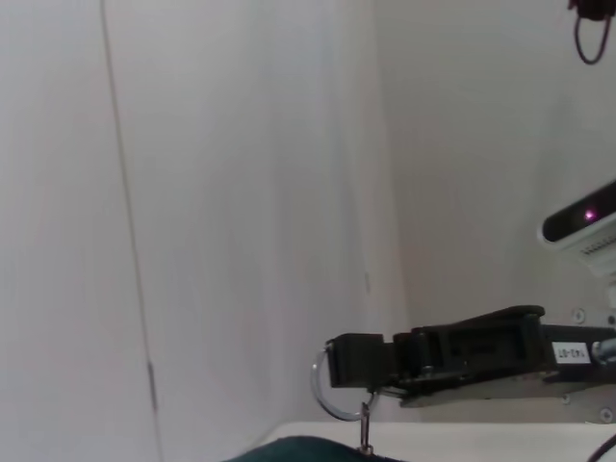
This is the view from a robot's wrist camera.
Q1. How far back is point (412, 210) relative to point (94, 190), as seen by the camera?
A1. 1.01 m.

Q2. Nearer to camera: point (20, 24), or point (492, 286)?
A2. Point (20, 24).

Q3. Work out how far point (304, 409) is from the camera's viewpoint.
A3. 0.82 m.

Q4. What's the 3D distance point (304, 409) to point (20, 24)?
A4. 0.59 m.

